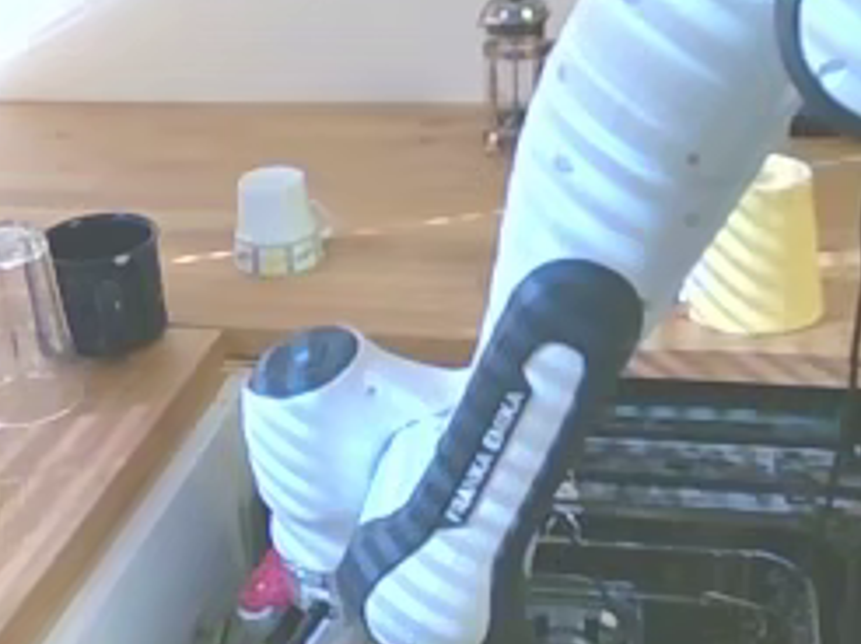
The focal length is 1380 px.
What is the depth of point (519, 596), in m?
0.71
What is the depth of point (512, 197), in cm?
66.3
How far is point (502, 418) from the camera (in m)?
0.66
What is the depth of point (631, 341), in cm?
63.3
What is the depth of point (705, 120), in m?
0.60
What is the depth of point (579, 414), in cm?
64.8
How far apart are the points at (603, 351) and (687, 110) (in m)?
0.12
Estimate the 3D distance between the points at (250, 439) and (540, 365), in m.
0.22
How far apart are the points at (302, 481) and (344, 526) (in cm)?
4.5
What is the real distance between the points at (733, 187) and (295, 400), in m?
0.27
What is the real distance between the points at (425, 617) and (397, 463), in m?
0.09
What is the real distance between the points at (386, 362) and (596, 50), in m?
0.25
